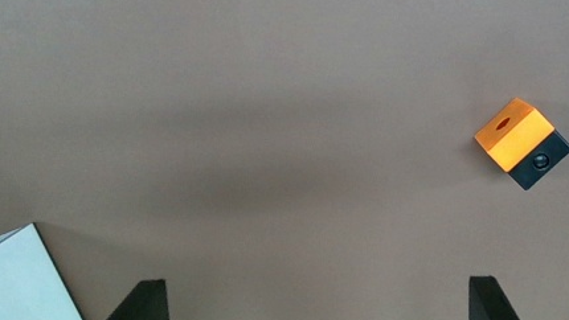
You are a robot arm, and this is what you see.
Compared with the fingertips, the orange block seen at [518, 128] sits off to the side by 7.6 inches to the right.
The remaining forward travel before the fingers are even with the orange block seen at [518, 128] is 15.3 inches.
